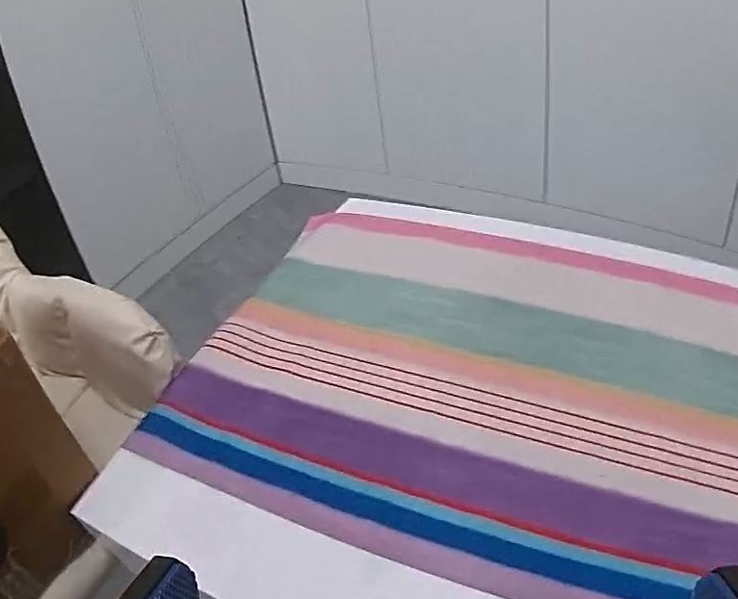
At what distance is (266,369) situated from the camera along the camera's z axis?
57.0 centimetres

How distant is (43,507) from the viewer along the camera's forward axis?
45.0cm

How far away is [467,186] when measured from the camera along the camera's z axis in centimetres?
158.1

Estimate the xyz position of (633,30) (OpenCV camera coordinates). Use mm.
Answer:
(533, -597, 1082)

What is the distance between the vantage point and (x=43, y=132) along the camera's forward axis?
119.7 centimetres

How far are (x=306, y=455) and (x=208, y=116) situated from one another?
1.390 metres

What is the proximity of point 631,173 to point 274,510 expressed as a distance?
1.189 meters

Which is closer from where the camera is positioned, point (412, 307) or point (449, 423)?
point (449, 423)

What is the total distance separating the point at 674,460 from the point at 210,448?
396 mm

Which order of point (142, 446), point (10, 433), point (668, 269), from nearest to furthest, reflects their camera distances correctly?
point (10, 433)
point (142, 446)
point (668, 269)

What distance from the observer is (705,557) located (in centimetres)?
34.4

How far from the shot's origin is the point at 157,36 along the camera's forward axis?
138.4 cm

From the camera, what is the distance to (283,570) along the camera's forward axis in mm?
399

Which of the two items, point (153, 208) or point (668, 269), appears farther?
point (153, 208)

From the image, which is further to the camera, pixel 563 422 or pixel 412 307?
pixel 412 307

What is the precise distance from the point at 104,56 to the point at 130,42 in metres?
0.083

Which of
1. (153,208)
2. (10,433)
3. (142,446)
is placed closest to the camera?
(10,433)

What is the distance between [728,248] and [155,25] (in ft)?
5.050

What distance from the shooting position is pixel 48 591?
0.464 m

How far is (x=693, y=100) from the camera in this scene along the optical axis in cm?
109.4

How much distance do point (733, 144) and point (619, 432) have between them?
982 mm

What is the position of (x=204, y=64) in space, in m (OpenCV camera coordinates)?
(-0.472, -0.676, 1.549)

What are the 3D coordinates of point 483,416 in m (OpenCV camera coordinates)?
(0.096, 0.098, 0.484)
